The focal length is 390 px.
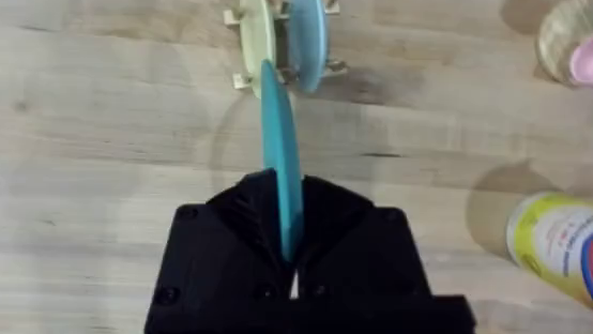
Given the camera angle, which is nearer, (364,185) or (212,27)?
(212,27)

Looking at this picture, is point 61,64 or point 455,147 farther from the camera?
point 455,147

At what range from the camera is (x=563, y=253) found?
409 millimetres

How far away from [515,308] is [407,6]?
408 millimetres

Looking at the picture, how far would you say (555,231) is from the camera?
0.427 m

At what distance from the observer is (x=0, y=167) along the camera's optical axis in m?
0.419

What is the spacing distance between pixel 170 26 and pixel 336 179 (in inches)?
10.01

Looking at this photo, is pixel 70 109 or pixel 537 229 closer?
pixel 70 109

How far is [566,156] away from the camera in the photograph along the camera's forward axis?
0.500 m

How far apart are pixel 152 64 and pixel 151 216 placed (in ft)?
0.562

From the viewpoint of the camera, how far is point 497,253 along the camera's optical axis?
1.664 ft

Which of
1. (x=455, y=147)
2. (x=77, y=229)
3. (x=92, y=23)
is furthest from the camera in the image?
(x=455, y=147)

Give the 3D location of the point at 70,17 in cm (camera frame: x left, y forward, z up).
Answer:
(24.0, 40.5, 15.9)

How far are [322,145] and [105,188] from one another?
9.91 inches

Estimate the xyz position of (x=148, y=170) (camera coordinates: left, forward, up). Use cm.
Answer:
(16.8, 43.9, -0.4)

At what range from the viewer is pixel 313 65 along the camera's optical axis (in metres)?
0.356

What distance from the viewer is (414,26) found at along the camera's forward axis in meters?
0.453

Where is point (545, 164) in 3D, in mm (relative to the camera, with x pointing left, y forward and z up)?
(-311, 498, 4)

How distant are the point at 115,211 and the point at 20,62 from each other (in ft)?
0.614

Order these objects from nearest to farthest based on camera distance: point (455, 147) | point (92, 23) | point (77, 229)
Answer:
1. point (92, 23)
2. point (77, 229)
3. point (455, 147)

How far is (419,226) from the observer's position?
1.604 feet

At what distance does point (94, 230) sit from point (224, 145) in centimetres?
17.6

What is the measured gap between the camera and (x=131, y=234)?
447mm
